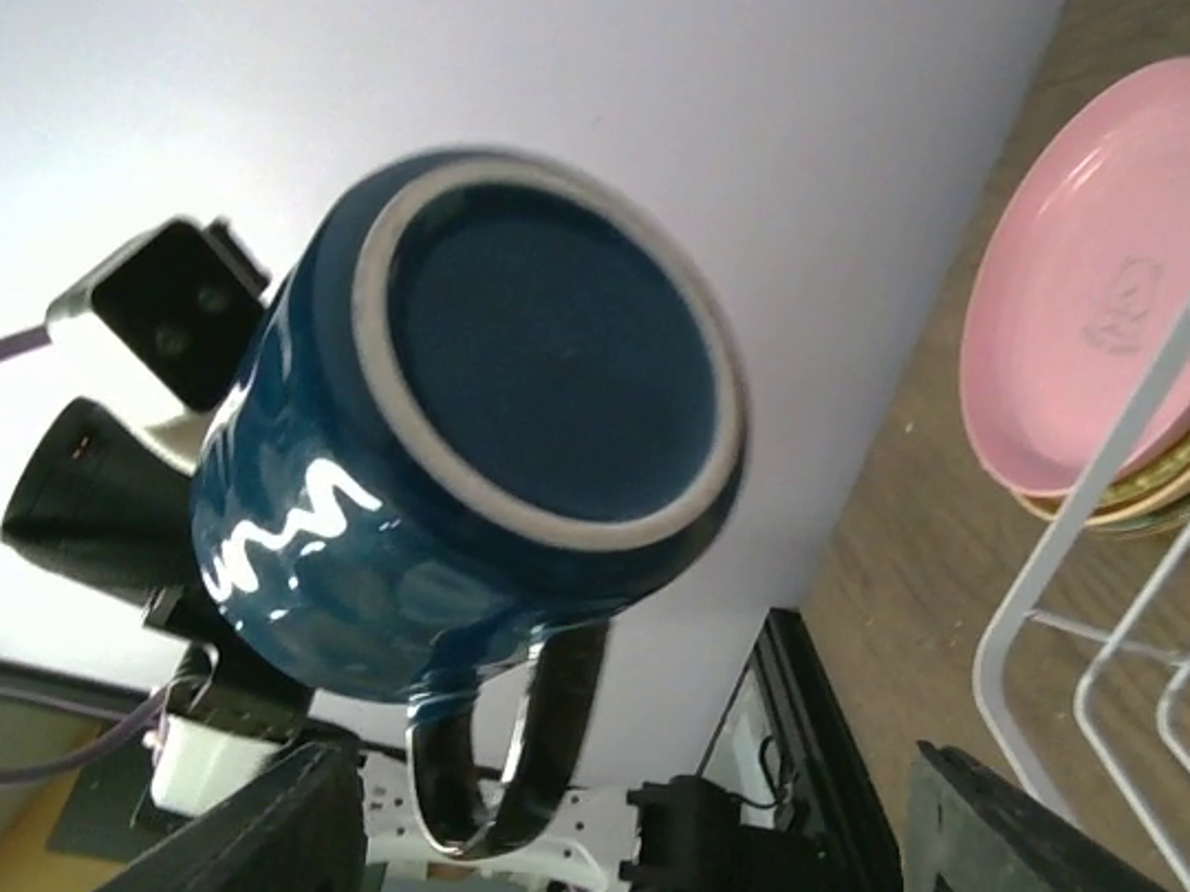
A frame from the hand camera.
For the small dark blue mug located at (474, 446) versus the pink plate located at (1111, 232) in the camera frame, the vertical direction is down.
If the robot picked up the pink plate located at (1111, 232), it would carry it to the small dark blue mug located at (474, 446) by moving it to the left in the frame.
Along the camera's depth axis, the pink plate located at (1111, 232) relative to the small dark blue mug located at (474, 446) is farther.
